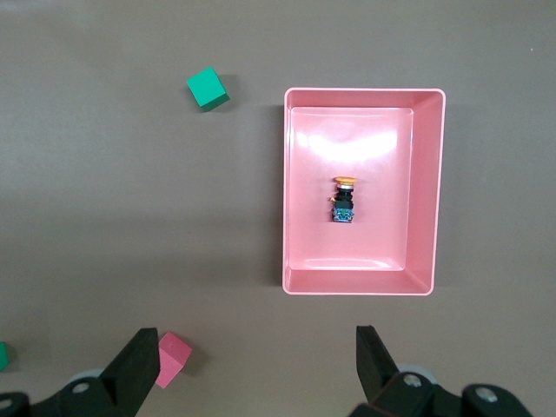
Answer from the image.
Q: How far away does point (361, 93) sit from the point where this was shot? No need to be exact.
A: 51 cm
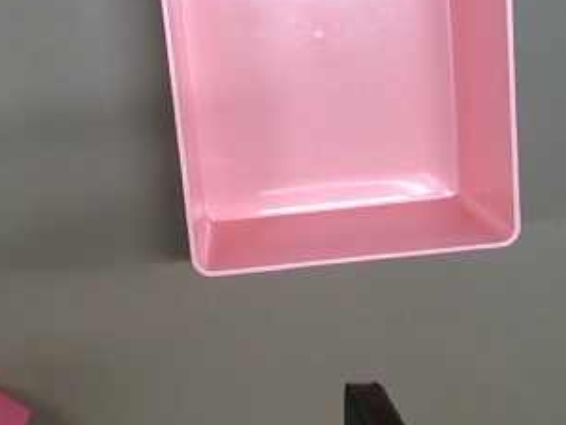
Q: How far away does point (354, 341) sit from the point where this was shot? No need to be exact.
A: 68 cm
